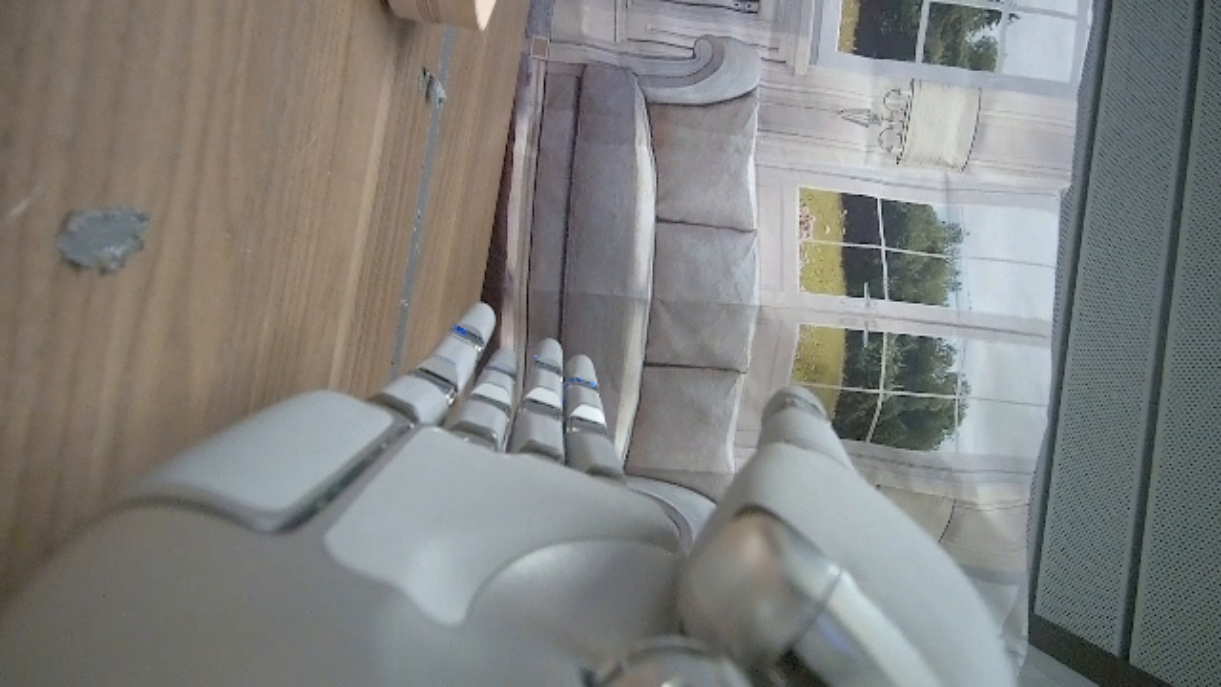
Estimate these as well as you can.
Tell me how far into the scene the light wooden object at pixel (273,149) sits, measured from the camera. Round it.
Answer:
Around 7 in
